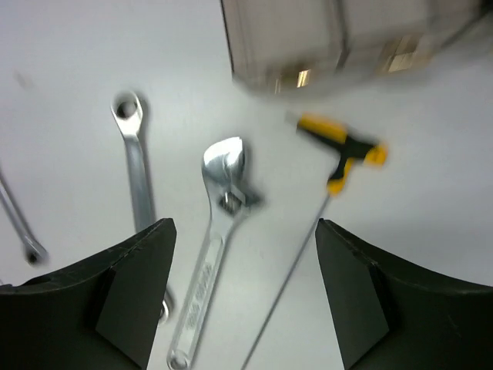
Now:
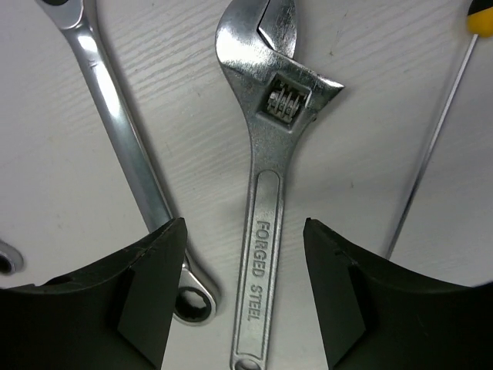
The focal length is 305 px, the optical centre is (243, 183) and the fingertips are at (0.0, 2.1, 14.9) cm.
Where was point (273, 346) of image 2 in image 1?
[198, 350]
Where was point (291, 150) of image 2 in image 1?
[232, 230]
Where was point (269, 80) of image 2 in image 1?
[226, 188]
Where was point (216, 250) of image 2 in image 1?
[175, 277]
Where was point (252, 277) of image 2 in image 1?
[194, 299]
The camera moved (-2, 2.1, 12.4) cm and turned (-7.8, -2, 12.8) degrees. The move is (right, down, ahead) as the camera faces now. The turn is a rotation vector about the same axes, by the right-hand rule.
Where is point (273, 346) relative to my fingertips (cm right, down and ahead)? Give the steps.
Same point in image 1: (198, 350)
Lens distortion: small
Without the rotation = (198, 350) rotated by (7.8, 2, -12.8) degrees = (242, 304)
Parallax in y = 304 − 346 = -42 px
Pixels from centre = 304 − 183 = 121 px
Depth = (focal length × move down − pixels from centre × move ahead) / parallax = (305 × 2.1 − 121 × 12.4) / (-42) = (640.5 − 1500.4) / (-42) = -859.9 / (-42) = 20.5 cm
Right of the camera = (x − centre x) × depth / focal length = (273 − 243) × 20.5 / 305 = 2.0 cm
Down from the camera = (y − centre y) × depth / focal length = (346 − 183) × 20.5 / 305 = 11.0 cm
From the fingertips = (right, down, depth) − fingertips = (2.0, 11.0, 20.5) − (0.0, 2.1, 14.9) = (2.0, 8.9, 5.6) cm
Between the fingers? no
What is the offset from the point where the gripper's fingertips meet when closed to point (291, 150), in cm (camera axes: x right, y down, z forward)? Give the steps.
Same point in image 1: (232, 230)
Lens distortion: small
Without the rotation = (232, 230) rotated by (7.8, 2, -12.8) degrees = (249, 189)
Parallax in x = 249 − 291 = -42 px
Pixels from centre = 249 − 243 = 6 px
Depth = (focal length × move right − pixels from centre × move ahead) / parallax = (305 × (-2) − 6 × 12.4) / (-42) = (-610 − 74.4) / (-42) = -684.4 / (-42) = 16.3 cm
Right of the camera = (x − centre x) × depth / focal length = (291 − 243) × 16.3 / 305 = 2.6 cm
Down from the camera = (y − centre y) × depth / focal length = (150 − 183) × 16.3 / 305 = -1.8 cm
From the fingertips = (right, down, depth) − fingertips = (2.6, -1.8, 16.3) − (0.0, 2.1, 14.9) = (2.6, -3.9, 1.4) cm
Between the fingers? no
